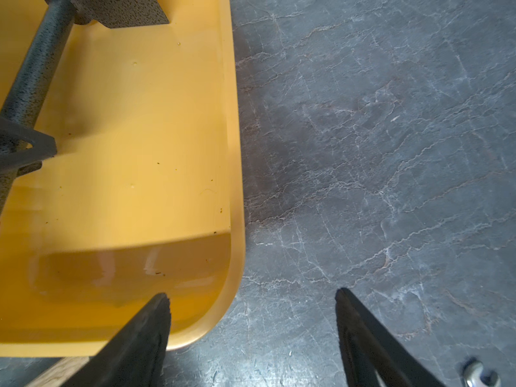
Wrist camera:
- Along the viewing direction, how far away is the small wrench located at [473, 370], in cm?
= 15.2
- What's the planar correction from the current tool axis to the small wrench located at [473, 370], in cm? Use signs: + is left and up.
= -15.5, -8.6
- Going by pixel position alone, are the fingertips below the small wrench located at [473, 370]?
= no
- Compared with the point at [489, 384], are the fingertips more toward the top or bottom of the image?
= top
